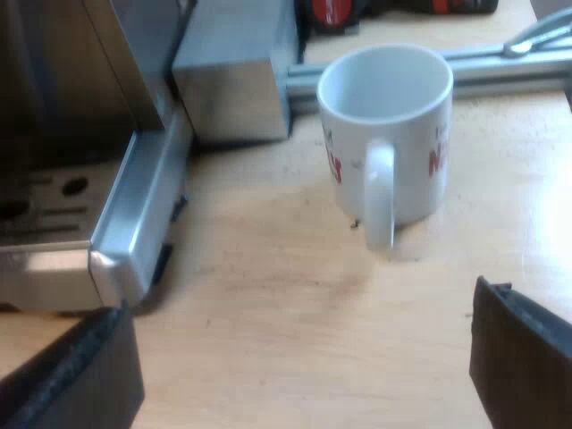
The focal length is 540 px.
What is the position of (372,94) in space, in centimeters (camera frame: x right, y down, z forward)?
(5.4, -9.0, 37.9)

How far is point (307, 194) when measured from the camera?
415 millimetres

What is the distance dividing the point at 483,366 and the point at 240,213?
318mm

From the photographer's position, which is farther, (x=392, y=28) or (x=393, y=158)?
(x=392, y=28)

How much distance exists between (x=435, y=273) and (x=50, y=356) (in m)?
0.294

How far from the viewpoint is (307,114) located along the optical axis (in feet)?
1.574

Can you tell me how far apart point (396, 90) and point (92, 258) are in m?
0.226

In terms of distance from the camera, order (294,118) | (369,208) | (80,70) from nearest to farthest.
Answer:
(369,208) < (80,70) < (294,118)

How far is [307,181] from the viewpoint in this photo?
1.391 ft

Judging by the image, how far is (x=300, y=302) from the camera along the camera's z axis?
35.1cm

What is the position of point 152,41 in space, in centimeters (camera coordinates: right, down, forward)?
(-10.4, -13.4, 40.3)

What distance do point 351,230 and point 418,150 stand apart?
82 millimetres

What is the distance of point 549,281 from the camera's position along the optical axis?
12.99 inches

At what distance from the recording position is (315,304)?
0.348 meters

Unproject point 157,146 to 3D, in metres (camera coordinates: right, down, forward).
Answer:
(-0.099, -0.057, 0.399)

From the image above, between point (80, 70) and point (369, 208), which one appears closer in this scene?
point (369, 208)

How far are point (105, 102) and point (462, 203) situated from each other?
0.264 meters

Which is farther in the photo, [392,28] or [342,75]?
[392,28]

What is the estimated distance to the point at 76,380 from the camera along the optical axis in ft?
0.266

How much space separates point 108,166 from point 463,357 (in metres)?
0.264

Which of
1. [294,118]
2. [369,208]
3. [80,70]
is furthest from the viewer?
[294,118]

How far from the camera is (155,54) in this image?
1.330ft

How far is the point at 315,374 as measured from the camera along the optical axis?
316mm
